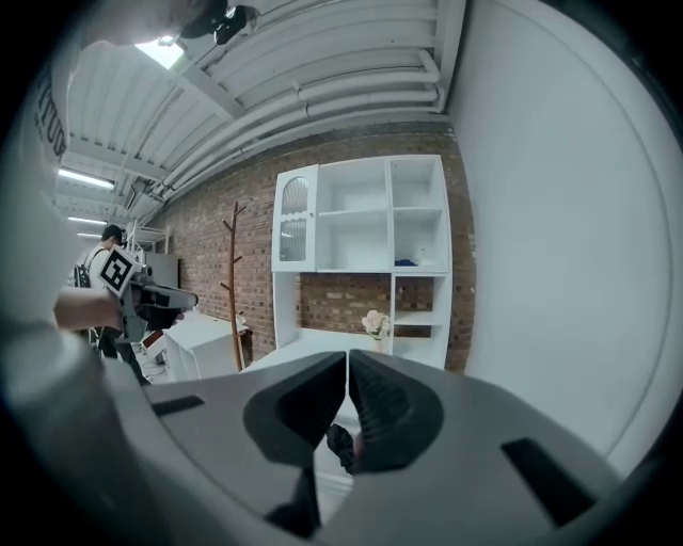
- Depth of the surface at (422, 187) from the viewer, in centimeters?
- Looks like 93.9 cm.
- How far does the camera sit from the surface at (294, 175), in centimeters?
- 89.4 cm, roughly.
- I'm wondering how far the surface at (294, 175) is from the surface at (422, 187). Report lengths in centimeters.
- approx 83.2 cm
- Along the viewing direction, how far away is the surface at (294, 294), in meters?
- Approximately 1.141 m.
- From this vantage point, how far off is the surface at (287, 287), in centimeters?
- I'd estimate 106.2 cm.
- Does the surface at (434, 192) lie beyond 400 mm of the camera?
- yes
